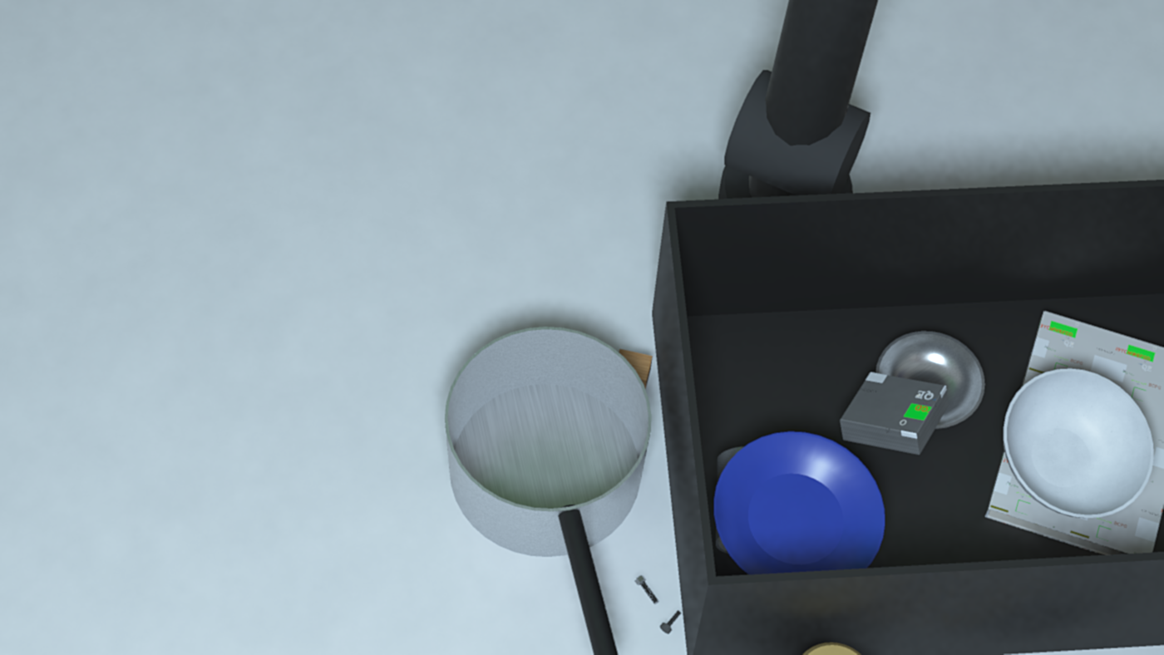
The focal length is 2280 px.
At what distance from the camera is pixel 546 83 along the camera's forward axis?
2.54m

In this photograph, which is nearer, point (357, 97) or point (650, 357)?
point (650, 357)

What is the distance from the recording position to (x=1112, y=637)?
2209mm

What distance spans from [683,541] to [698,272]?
0.942ft

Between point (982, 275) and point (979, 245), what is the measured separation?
6.3 cm

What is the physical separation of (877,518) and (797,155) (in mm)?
382

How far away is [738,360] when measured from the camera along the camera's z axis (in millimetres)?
2373

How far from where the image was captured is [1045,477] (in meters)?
2.29

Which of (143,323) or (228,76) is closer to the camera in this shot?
(143,323)

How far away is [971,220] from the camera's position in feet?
7.44

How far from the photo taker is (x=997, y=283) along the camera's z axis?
7.824 feet

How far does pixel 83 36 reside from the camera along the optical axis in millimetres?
2545

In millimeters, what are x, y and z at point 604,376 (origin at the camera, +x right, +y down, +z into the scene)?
(22, 49, 2296)

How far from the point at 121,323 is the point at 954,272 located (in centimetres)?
86.4

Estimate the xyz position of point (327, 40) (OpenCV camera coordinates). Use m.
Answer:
(-0.285, -0.321, 2.555)

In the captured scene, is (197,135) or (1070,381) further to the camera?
(197,135)

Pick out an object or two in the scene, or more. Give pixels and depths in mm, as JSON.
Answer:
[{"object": "bowl", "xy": [1077, 443], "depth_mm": 2307}]

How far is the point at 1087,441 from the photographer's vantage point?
7.574 feet
